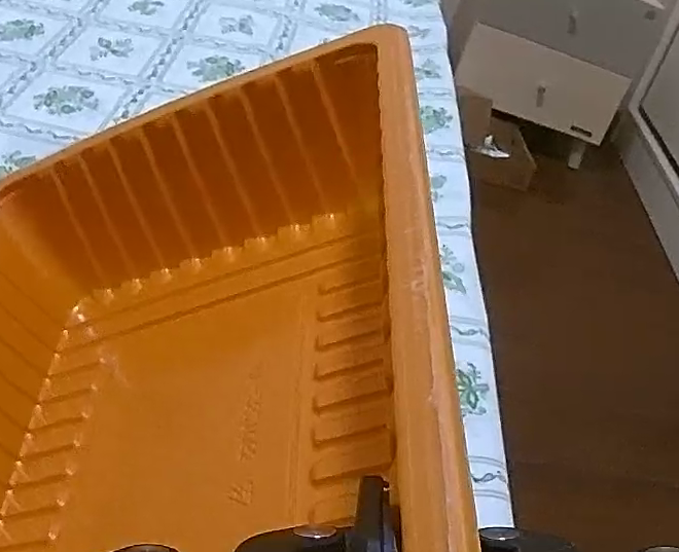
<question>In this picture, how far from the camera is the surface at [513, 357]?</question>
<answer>49.1 in</answer>
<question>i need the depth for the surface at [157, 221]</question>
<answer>11.8 in</answer>
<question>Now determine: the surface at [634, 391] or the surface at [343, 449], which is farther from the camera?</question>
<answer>The surface at [634, 391]</answer>
